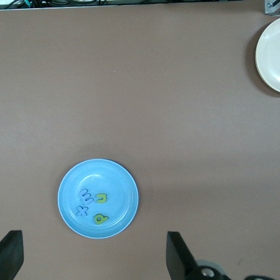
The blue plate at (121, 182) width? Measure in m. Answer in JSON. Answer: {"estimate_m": 0.202}
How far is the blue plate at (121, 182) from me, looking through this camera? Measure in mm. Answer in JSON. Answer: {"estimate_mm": 622}
